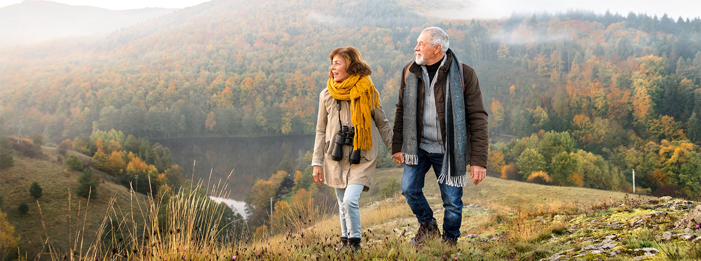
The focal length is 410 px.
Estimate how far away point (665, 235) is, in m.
2.533
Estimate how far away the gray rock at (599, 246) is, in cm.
274.4
